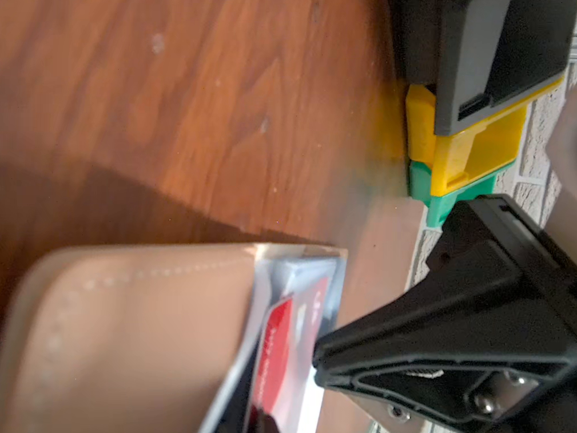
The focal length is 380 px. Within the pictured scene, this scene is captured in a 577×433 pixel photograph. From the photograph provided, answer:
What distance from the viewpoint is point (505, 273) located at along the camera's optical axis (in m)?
0.155

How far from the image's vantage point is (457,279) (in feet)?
0.520

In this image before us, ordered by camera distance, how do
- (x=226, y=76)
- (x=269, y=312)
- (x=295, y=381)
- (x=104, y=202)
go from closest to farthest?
(x=104, y=202)
(x=226, y=76)
(x=269, y=312)
(x=295, y=381)

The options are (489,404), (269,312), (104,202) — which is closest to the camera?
(104,202)

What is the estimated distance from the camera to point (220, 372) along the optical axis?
0.269 feet

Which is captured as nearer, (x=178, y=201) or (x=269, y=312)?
(x=178, y=201)

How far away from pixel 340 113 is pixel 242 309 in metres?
0.082

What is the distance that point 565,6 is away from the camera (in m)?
0.226

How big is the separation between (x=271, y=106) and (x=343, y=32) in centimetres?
5.1

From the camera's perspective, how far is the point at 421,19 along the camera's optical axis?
174 millimetres

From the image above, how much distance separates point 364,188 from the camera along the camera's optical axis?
0.206 meters

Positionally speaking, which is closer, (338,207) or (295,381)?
(295,381)

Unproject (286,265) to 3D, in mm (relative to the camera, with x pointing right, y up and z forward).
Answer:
(-1, -13, 112)

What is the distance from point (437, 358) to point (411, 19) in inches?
5.28

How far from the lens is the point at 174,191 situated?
64 millimetres

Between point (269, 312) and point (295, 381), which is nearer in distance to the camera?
point (269, 312)

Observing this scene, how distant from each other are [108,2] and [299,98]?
6.5cm

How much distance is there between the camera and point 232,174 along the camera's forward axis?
81 millimetres

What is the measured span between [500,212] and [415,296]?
0.061 m

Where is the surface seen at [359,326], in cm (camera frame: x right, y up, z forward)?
(2.6, -4.0, 15.3)

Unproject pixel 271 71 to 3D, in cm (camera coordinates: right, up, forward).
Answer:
(-0.4, 3.1, 8.7)

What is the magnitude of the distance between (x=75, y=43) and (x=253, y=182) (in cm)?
5.1

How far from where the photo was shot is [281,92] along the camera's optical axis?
94mm
